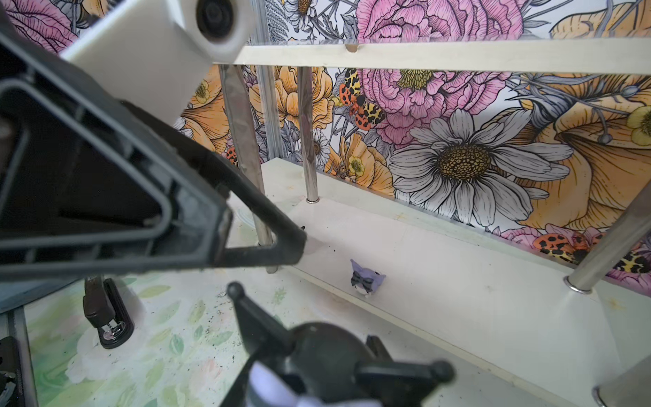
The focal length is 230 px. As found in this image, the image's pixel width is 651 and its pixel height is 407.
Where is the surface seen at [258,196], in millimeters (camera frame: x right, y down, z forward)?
(-35, -3, 123)

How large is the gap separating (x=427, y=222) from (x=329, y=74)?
1.509 ft

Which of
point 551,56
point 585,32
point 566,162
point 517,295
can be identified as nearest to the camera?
point 551,56

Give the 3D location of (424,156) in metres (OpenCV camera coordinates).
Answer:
(0.245, -0.105, 0.591)

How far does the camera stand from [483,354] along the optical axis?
0.27 metres

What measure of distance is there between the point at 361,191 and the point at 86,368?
0.64 meters

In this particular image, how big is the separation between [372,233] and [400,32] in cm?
40.8

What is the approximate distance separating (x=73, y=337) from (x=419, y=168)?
75.3 cm

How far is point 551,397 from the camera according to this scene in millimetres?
242

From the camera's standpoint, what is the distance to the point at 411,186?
647 mm

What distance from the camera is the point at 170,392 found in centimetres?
29.6

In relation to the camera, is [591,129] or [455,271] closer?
[455,271]

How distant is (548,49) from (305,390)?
199mm

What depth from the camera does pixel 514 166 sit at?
0.48 metres

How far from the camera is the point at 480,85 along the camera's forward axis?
1.541 feet

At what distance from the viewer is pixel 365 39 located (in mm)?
572

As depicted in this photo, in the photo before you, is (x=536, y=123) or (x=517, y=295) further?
(x=536, y=123)

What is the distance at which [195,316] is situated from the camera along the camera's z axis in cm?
38.3

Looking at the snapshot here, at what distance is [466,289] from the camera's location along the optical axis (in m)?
0.34

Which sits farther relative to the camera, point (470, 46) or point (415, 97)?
point (415, 97)

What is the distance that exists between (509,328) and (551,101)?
0.37 meters

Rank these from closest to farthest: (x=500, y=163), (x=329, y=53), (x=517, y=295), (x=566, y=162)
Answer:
1. (x=329, y=53)
2. (x=517, y=295)
3. (x=566, y=162)
4. (x=500, y=163)

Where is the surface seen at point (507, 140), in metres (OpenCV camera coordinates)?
(0.358, -0.113, 0.475)
